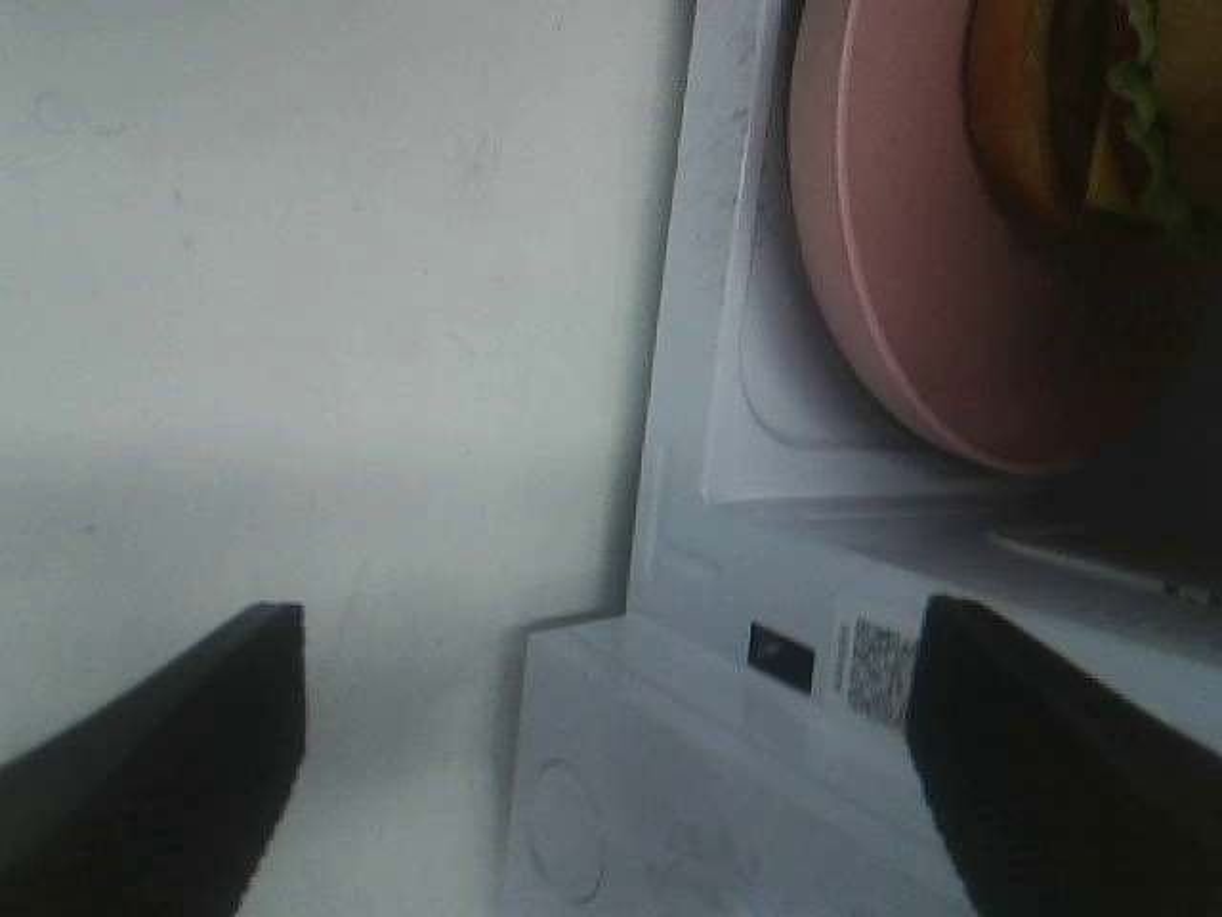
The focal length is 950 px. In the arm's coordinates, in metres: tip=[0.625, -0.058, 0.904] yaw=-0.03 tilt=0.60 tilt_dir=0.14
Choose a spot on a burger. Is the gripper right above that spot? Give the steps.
Burger: pixel (1070, 98)
Going straight down, the gripper lands at: (259, 408)
Gap right in the image ≈ 0.203 m
Gap up in the image ≈ 0.080 m
Image right, in the arm's axes = (cos(yaw), sin(yaw)) = (cos(-0.03), sin(-0.03)) = (1.000, -0.030)
Image up, in the arm's axes = (-sin(yaw), cos(yaw)) = (0.030, 1.000)
Move = gap right · image right + gap up · image up = 0.203 · (1.000, -0.030) + 0.080 · (0.030, 1.000) = (0.205, 0.074) m
Target = tip + move = (0.625, -0.058) + (0.205, 0.074) = (0.830, 0.016) m
Distance to move = √(0.205² + 0.074²) = 0.218 m
Lined up (within 0.02 m)? 0.218 ≥ 0.02, so no
